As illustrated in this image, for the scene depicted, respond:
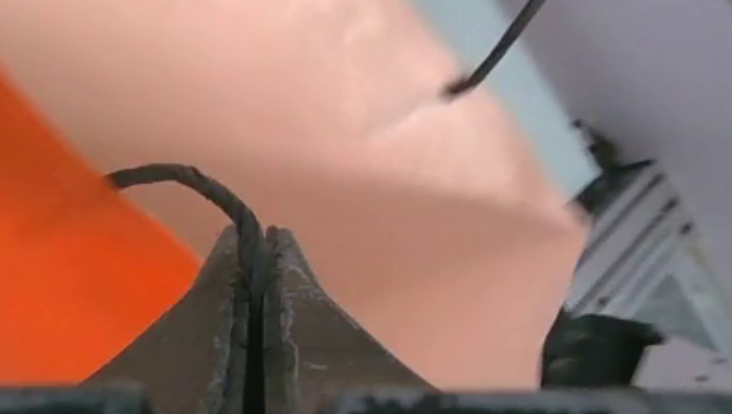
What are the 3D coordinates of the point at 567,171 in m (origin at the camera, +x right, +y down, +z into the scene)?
(0.190, -0.036, 0.793)

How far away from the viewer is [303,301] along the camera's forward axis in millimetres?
103

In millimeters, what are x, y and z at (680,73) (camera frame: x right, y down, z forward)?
(294, -128, 783)

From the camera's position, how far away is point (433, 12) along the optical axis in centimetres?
73.5

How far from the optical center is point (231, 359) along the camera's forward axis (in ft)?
0.279

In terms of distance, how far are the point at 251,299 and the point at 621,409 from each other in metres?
0.075

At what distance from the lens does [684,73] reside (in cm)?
78.0

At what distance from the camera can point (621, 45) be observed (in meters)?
0.808

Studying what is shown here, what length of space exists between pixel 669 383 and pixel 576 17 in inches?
16.14

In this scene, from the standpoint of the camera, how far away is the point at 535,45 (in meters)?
0.870

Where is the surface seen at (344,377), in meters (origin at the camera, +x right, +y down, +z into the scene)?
(-0.002, 0.017, 0.080)

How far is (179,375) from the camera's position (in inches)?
3.10

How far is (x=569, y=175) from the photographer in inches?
31.29

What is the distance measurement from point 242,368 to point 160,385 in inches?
0.45

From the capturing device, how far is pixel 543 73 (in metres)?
0.885

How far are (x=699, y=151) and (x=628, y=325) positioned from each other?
0.305 meters
